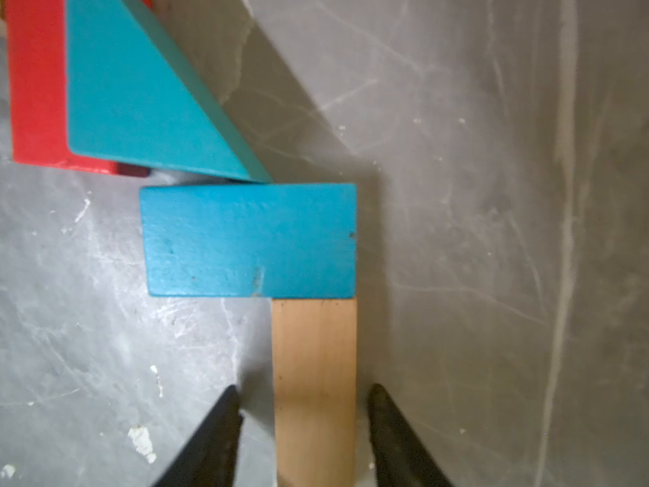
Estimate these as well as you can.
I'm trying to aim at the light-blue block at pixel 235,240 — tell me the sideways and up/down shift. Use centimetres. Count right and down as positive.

-1.6, -5.6

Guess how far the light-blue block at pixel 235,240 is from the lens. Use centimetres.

7.3

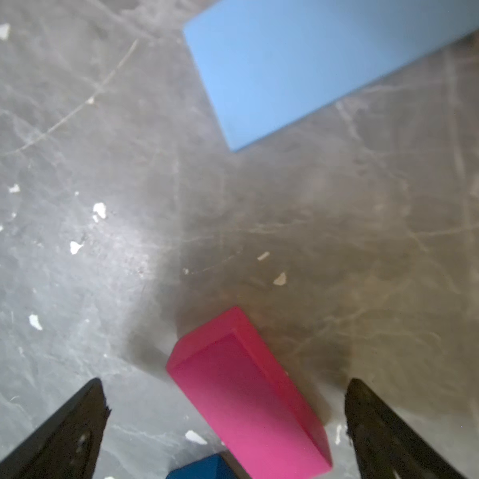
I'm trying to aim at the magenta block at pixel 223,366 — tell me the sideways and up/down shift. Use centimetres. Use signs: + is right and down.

0.3, -1.5

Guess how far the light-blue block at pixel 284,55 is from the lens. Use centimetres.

6.2

